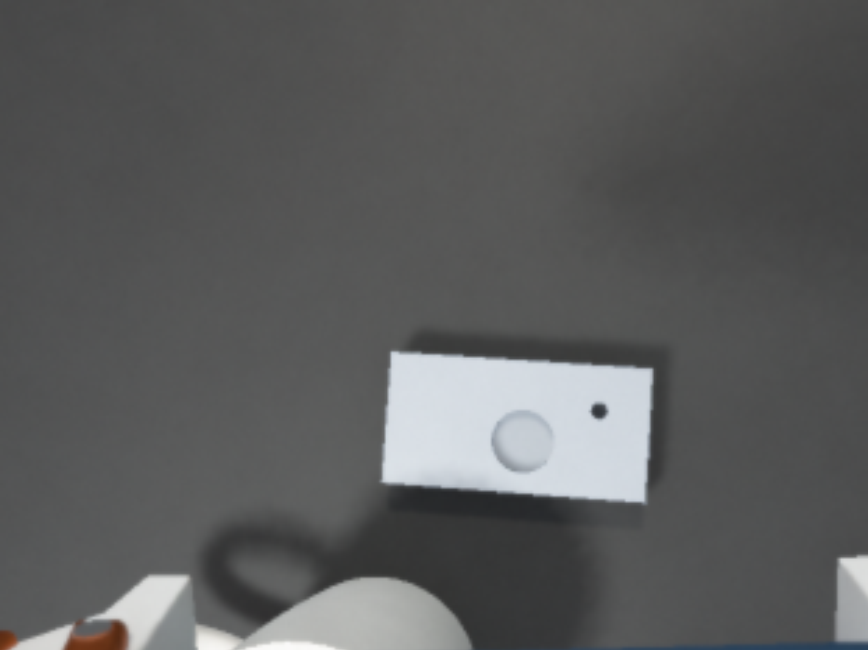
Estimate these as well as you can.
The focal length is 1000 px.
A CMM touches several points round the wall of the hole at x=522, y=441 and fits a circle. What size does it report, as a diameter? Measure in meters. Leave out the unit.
0.020
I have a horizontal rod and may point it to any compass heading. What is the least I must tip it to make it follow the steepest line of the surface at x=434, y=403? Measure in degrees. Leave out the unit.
0
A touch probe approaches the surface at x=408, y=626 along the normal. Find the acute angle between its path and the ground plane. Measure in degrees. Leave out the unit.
1
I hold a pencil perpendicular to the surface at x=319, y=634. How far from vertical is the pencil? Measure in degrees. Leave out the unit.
89
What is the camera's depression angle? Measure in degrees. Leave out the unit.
81
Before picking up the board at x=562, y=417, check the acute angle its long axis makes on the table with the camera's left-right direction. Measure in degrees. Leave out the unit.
4
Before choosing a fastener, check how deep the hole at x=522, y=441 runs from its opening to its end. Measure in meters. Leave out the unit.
0.005
